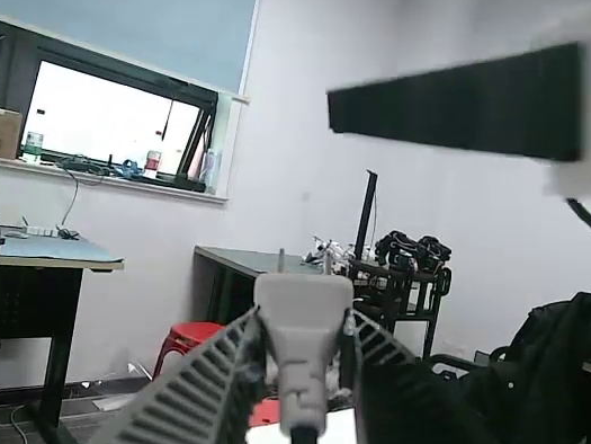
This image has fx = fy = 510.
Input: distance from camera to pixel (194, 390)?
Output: 9.4 cm from the camera.
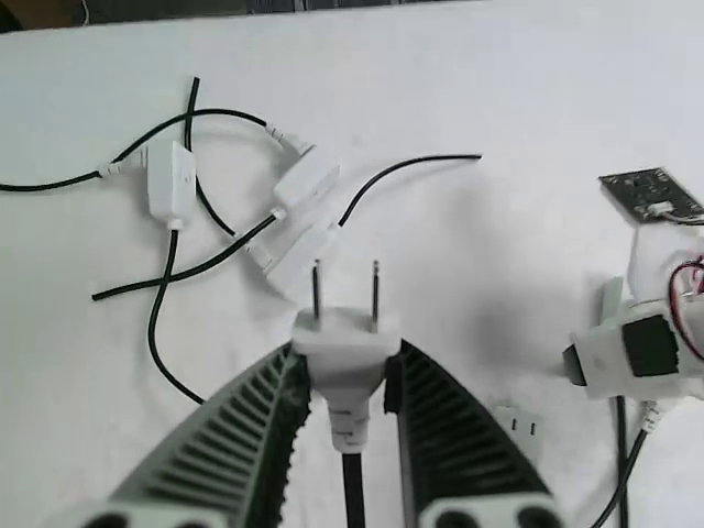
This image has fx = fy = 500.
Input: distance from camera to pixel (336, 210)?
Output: 34.7 cm from the camera.
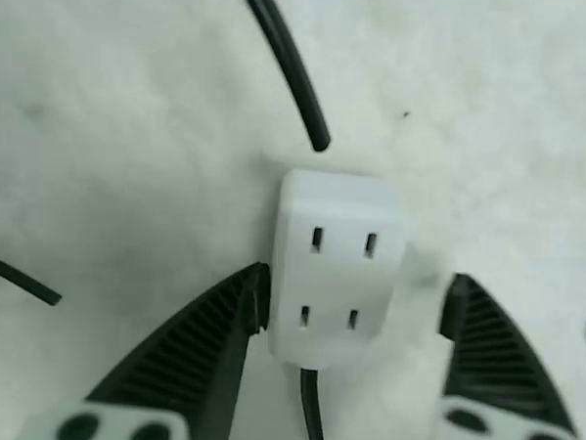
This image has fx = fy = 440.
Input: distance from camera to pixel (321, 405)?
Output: 18.3 cm from the camera.
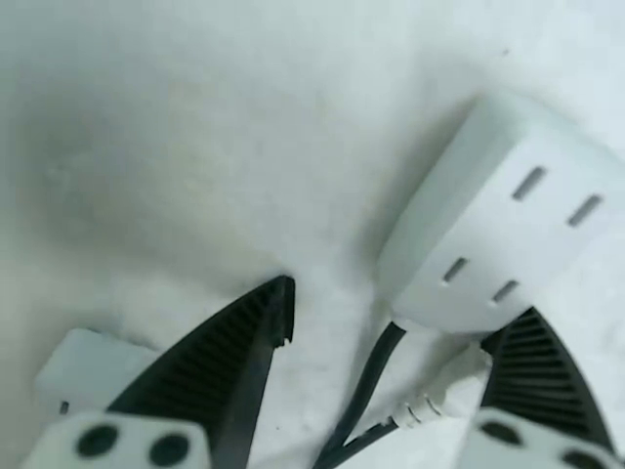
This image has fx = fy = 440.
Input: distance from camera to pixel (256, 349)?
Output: 10.4 cm from the camera.
